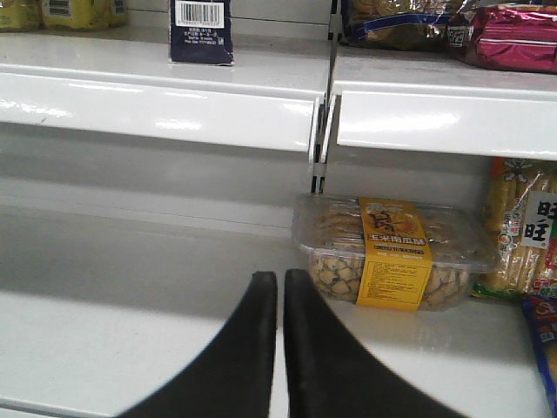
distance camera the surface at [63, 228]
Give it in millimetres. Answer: 666 millimetres
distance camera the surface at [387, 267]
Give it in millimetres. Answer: 485 millimetres
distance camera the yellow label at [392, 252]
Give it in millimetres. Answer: 482 millimetres
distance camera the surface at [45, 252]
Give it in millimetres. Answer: 610 millimetres
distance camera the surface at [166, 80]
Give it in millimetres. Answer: 249 millimetres
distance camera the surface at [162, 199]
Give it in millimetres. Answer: 674 millimetres
